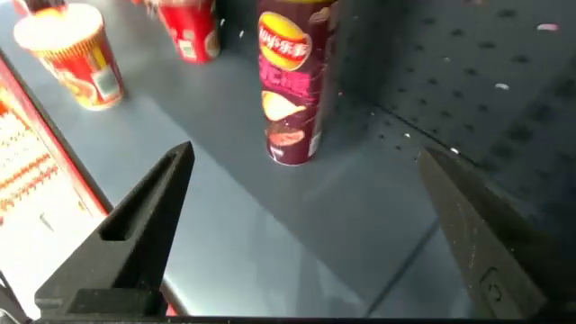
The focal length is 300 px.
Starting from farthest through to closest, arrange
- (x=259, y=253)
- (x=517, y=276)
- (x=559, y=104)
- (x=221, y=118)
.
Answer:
1. (x=221, y=118)
2. (x=259, y=253)
3. (x=559, y=104)
4. (x=517, y=276)

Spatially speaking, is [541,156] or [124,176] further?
[124,176]

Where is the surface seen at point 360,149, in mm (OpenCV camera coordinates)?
(95, -13, 391)

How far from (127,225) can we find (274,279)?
235 mm

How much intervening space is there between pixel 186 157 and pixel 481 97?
0.260 meters

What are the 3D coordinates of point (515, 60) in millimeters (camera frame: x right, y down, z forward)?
(174, -76, 226)

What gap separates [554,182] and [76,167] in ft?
1.712

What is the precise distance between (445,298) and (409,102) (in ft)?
0.658

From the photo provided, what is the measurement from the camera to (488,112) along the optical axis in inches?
10.37

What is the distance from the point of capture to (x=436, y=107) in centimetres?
29.6

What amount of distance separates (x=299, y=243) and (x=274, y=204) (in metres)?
0.054

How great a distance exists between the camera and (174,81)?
484 millimetres

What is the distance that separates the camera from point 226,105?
44.7 centimetres

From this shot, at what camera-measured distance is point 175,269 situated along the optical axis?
29.8 cm

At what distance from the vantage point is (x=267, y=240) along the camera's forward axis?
0.318 meters

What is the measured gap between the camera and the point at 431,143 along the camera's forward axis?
32.4 centimetres

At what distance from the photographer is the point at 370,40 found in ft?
1.004

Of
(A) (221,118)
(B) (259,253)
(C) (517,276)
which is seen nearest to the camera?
(C) (517,276)

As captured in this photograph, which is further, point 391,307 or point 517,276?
point 391,307

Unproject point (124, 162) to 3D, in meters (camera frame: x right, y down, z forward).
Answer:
(-0.215, 0.004, 0.383)

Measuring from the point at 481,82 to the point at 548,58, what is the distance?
4.6cm

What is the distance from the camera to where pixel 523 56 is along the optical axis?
221mm

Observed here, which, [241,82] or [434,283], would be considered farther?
[241,82]
